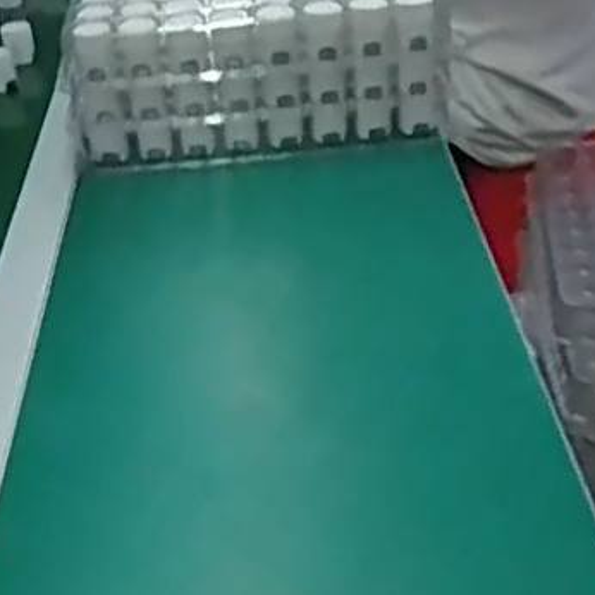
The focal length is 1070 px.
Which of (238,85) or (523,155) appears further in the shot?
(523,155)

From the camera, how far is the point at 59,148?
0.85m

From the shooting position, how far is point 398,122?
0.88 metres

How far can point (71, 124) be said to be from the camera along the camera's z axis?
33.44 inches

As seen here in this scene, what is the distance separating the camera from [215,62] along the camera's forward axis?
0.84 meters

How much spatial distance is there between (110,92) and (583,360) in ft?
1.50

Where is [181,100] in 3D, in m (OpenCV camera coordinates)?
(-0.093, -0.157, 0.857)

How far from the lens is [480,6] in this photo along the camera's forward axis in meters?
1.30

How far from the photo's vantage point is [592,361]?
93.9 cm

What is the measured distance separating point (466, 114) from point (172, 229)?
67.6 cm

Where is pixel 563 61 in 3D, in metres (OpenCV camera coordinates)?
(0.324, -0.289, 1.343)

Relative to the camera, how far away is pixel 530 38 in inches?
51.97

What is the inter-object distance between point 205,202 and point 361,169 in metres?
0.12

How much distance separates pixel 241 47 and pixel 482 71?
578mm

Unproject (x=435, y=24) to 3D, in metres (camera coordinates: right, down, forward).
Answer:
(0.106, -0.210, 0.840)

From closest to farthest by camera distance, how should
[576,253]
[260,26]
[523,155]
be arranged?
[260,26], [576,253], [523,155]

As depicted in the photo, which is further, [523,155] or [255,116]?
[523,155]

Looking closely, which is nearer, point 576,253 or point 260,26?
point 260,26

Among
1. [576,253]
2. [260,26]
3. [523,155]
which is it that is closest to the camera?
[260,26]

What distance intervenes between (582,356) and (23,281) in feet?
1.61

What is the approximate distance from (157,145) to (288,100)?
0.366 feet

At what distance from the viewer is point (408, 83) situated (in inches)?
34.03

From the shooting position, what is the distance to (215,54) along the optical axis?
84.1 cm
